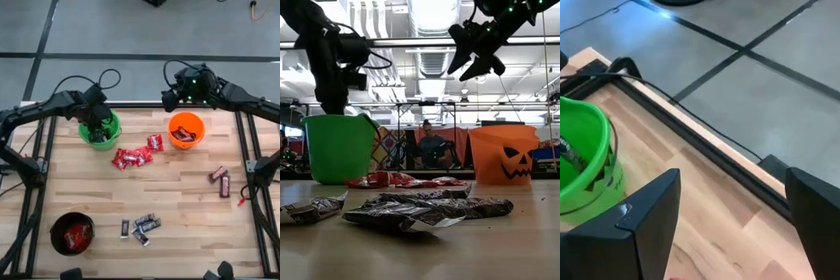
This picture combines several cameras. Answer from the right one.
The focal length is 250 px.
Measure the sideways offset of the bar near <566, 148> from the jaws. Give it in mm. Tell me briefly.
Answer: From here, 212 millimetres left.
